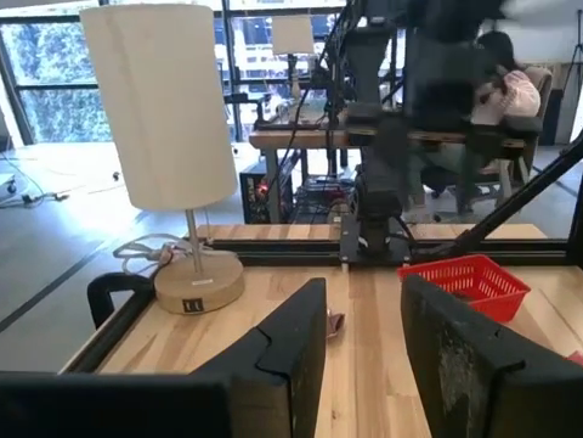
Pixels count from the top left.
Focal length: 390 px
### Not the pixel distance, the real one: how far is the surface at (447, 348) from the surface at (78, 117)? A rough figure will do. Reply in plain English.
Roughly 18 feet.

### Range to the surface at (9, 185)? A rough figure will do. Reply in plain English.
About 13 feet.

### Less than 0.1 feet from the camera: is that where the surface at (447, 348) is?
No

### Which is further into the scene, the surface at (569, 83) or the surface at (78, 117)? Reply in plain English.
The more distant is the surface at (78, 117).

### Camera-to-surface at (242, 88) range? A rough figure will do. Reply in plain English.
It's 15 feet away.

